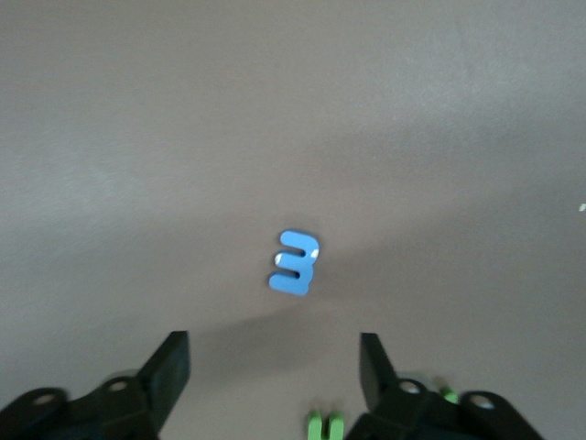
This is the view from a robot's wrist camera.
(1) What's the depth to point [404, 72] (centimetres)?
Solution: 20.1 cm
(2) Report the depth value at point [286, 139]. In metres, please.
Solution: 0.205 m
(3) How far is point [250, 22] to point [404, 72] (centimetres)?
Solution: 9.0 cm
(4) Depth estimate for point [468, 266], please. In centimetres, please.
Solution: 22.1 cm
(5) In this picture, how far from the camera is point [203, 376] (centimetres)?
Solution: 22.8 cm
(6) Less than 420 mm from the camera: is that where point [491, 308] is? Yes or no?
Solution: yes
